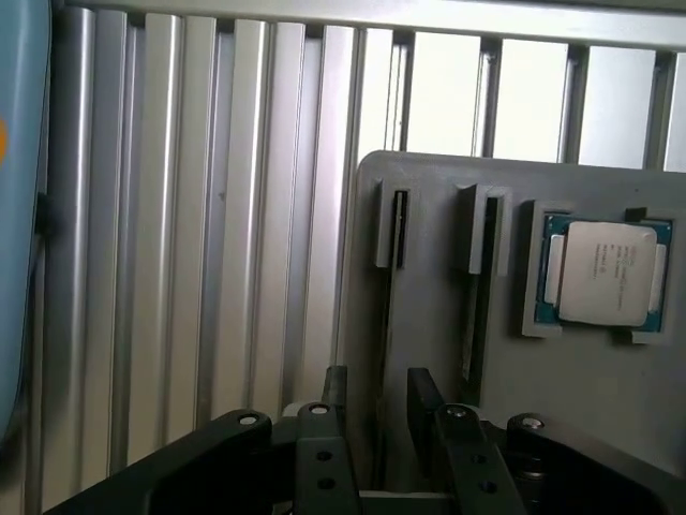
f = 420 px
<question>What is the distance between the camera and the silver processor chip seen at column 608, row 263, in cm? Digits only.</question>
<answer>17.3</answer>
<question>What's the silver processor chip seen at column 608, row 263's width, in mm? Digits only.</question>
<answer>38</answer>
